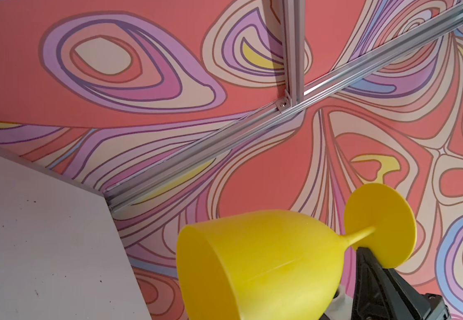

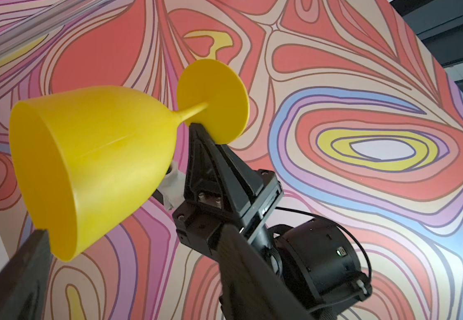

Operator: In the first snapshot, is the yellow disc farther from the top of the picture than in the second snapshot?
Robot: yes
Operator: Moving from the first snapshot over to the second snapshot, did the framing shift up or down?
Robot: down
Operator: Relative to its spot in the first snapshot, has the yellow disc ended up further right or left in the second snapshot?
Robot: left
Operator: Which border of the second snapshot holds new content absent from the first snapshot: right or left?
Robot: right
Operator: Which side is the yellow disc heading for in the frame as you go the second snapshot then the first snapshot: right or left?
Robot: right
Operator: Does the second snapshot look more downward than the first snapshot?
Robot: yes
